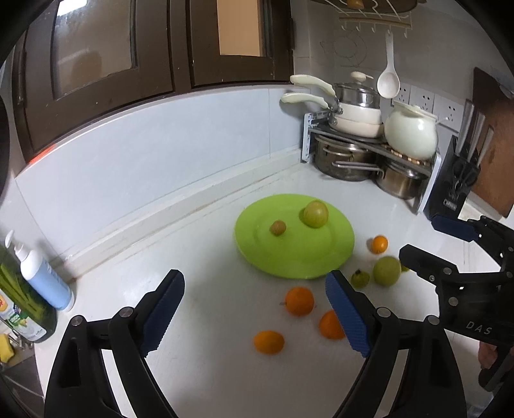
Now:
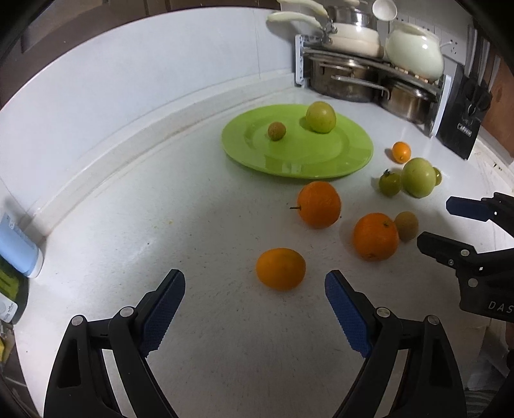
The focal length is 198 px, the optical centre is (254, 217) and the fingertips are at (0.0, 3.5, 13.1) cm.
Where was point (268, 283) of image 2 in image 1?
[261, 349]
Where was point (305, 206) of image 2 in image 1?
[290, 302]
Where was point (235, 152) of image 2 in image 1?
[244, 247]
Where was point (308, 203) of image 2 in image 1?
[292, 301]
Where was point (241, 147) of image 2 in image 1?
[249, 241]
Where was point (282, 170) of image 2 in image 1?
[279, 269]
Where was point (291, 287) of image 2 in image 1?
[277, 351]
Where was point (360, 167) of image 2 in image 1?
[342, 262]
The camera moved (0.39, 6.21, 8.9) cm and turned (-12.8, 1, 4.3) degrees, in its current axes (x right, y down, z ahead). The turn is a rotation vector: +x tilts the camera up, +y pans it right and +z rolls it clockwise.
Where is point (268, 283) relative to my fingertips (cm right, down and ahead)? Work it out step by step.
Match in image 1: (261, 349)
Lens distortion: too large to triangulate
Estimated depth ≈ 13.5 cm
Right of the camera ≈ 1.0 cm
Down from the camera ≈ 4.7 cm
From the fingertips = (right, down, depth) − fingertips = (1.0, 4.7, 13.5) − (0.0, 3.5, 13.1) = (1.0, 1.2, 0.4) cm
Between the fingers? maybe
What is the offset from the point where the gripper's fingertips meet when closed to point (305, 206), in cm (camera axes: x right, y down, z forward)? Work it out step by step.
Match in image 1: (290, 302)
Lens distortion: too large to triangulate
Estimated depth ≈ 16.2 cm
Right of the camera = (x − centre x) × depth ÷ focal length = (305 − 254) × 16.2 ÷ 198 = 4.2 cm
Down from the camera = (y − centre y) × depth ÷ focal length = (206 − 217) × 16.2 ÷ 198 = -0.9 cm
From the fingertips = (right, down, depth) − fingertips = (4.2, -0.9, 16.2) − (0.0, 3.5, 13.1) = (4.2, -4.4, 3.1) cm
Between the fingers? no
